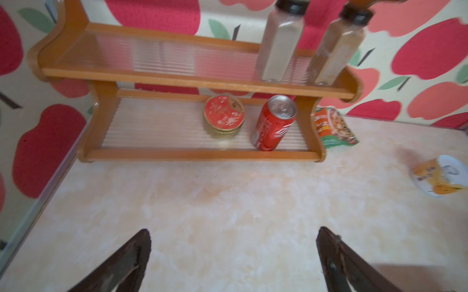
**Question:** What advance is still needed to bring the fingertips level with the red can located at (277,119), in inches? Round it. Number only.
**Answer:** 8

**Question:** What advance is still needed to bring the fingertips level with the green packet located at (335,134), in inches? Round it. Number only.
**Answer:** 13

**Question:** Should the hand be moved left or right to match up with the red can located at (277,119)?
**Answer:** right

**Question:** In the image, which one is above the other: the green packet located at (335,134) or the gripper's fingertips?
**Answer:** the green packet located at (335,134)

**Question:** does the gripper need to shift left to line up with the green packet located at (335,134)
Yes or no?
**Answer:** no

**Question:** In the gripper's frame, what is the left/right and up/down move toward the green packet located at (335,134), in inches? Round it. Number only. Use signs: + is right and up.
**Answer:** 11, -3

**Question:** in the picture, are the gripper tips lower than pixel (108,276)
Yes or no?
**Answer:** no

